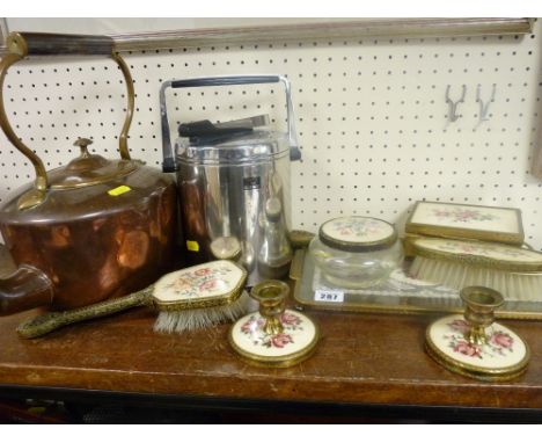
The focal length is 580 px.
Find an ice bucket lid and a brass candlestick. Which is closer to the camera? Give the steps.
Ice bucket lid: at (236, 149), depth ≈ 64.3 cm
Brass candlestick: at (477, 340), depth ≈ 56.4 cm
Compare the depths: 56.4 < 64.3
Answer: brass candlestick
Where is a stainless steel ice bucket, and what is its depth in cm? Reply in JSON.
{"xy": [235, 187], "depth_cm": 65.8}
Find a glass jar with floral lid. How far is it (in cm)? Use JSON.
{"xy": [356, 252], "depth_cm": 65.3}
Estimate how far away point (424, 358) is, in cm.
57.4
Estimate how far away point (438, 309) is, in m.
0.63
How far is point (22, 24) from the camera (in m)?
0.75
